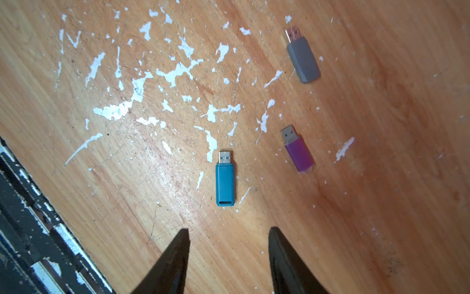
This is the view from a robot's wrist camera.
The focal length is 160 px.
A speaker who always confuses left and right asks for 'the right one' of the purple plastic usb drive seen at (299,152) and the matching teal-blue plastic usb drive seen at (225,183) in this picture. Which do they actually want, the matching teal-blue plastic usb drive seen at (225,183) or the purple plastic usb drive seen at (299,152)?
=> the matching teal-blue plastic usb drive
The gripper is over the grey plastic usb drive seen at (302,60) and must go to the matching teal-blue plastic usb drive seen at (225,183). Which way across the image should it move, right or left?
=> left
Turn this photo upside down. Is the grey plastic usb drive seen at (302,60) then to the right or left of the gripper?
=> left
